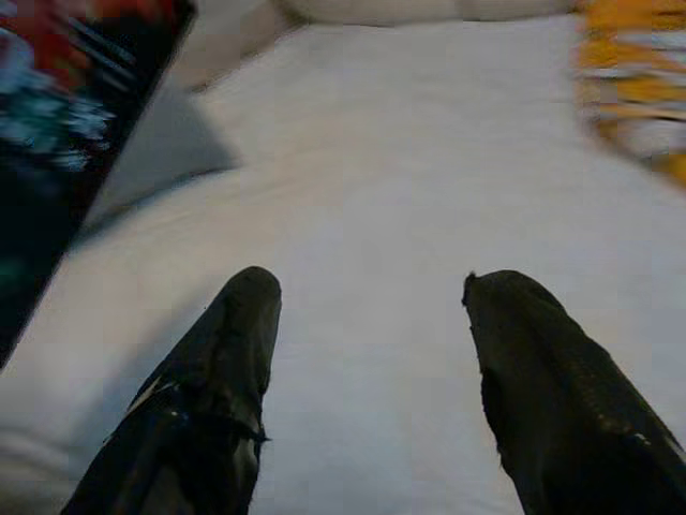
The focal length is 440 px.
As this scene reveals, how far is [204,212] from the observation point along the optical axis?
469 millimetres

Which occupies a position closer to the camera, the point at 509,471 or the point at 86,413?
the point at 509,471

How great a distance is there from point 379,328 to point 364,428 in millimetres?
72

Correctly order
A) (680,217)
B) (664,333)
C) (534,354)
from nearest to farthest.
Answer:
(534,354)
(664,333)
(680,217)

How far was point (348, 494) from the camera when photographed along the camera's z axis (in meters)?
0.260

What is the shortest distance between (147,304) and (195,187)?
192 mm

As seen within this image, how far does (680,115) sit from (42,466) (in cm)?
63.3

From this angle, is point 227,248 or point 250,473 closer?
point 250,473

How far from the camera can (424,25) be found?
982 mm

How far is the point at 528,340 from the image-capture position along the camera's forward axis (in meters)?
0.072

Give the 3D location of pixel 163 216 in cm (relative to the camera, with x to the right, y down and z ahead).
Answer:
(-19.2, -4.2, 47.3)

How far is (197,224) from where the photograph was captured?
0.453 metres

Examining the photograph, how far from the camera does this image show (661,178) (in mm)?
413

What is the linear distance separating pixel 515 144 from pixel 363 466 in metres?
0.402

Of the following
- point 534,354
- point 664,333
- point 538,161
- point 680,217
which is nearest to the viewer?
point 534,354

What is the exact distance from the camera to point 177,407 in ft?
0.200

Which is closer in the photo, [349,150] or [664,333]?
[664,333]

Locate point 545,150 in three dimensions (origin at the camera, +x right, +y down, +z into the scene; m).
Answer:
(0.229, -0.117, 0.487)

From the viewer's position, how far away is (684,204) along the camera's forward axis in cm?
38.0

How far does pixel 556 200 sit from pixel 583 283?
0.376 ft

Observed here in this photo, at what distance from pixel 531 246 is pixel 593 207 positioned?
8.3 centimetres

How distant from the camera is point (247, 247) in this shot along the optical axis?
41.4cm

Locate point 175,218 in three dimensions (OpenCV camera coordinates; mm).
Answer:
(-177, -39, 467)
